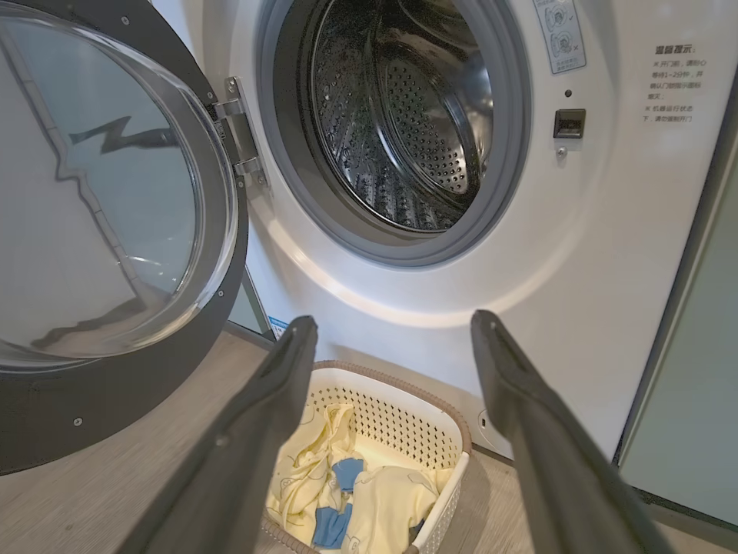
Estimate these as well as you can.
Prompt: The spot at pixel (117, 460) — depth?
Response: 689 millimeters.

Prompt: The spot at pixel (387, 475) — depth?
Response: 458 millimeters.

Prompt: The spot at pixel (377, 358) — depth?
Response: 577 millimeters.

